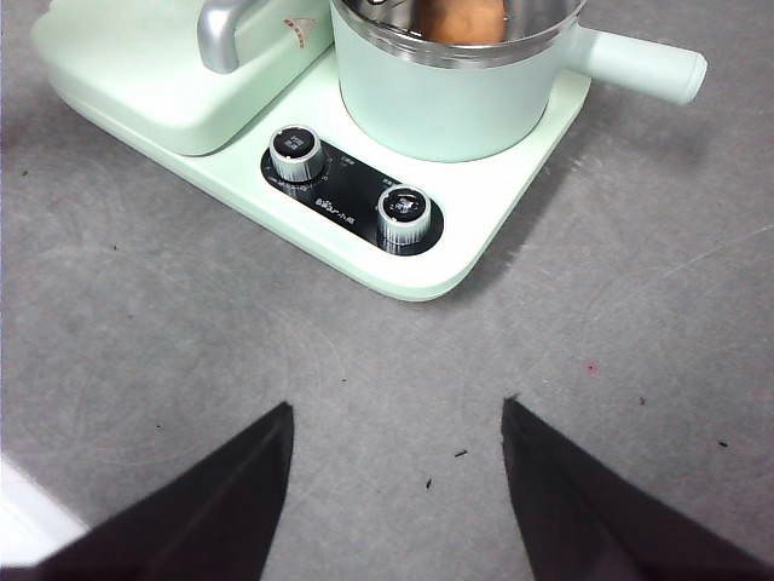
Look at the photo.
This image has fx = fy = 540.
Q1. If the orange-brown potato at (x=465, y=21) slid straight away from the gripper, which way would it move across this image, left or right?
A1. right

Q2. If the orange-brown potato at (x=465, y=21) were moved across to the opposite side of the gripper, which way would it go in the image, left or right?
A2. left

